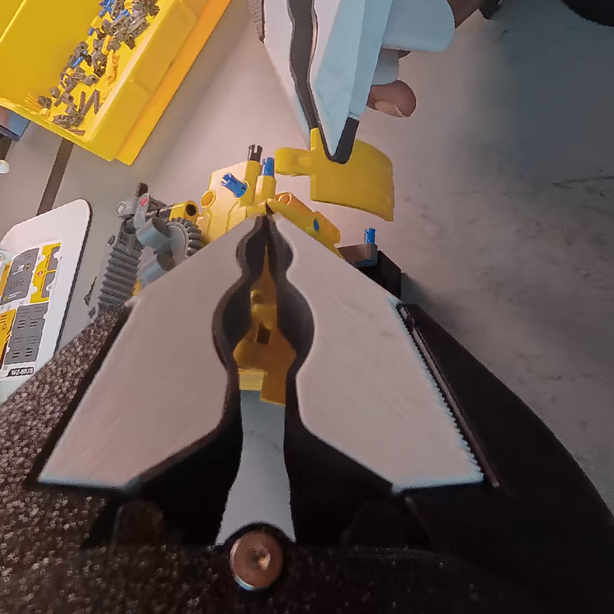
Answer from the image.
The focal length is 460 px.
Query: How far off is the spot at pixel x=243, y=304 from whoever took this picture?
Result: Approx. 0.105 m
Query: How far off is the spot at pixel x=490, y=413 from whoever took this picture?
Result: Approx. 0.079 m
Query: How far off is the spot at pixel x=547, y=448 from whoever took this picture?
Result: Approx. 0.074 m
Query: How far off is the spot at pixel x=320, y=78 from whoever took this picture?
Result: Approx. 0.141 m
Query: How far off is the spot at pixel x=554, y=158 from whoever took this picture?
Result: Approx. 0.204 m
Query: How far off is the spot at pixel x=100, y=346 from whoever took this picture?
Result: Approx. 0.084 m
